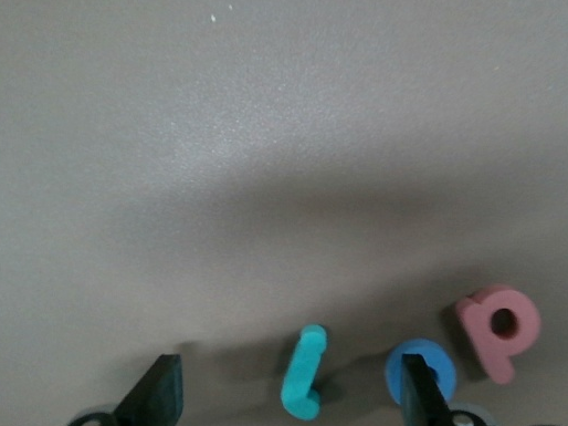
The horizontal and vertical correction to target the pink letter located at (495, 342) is 7.5 cm to the right and 1.3 cm up.
